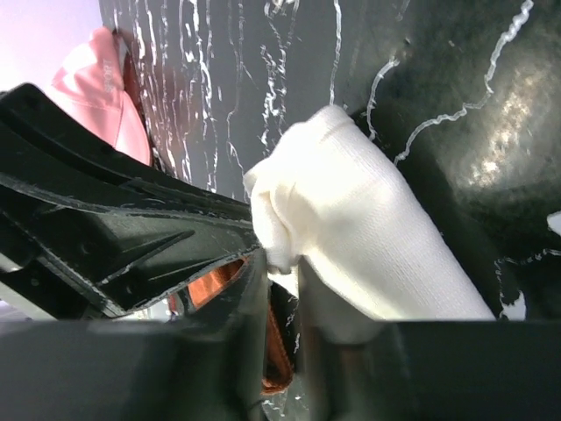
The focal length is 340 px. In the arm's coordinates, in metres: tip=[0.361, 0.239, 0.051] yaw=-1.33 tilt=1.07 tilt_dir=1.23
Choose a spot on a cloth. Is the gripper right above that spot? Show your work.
Cloth: at (331, 202)
Spot straight below the gripper: (350, 235)
Offset right in the image ≈ 0.015 m, after correcting for the viewing angle (in raw pixels, the point is left of the landing spot)
Offset up in the image ≈ 0.027 m
Image right, in the arm's axes = (cos(yaw), sin(yaw)) = (cos(-1.33), sin(-1.33)) = (0.238, -0.971)
Image up, in the arm's axes = (-sin(yaw), cos(yaw)) = (0.971, 0.238)
Move = offset right * image right + offset up * image up = 0.015 * (0.238, -0.971) + 0.027 * (0.971, 0.238) = (0.030, -0.008) m
Target = tip + move = (0.361, 0.239) + (0.030, -0.008) = (0.391, 0.231) m
Distance to move = sqrt(0.030^2 + (-0.008)^2) = 0.031 m
Lined up (within 0.02 m)? 0.031 >= 0.02, so no
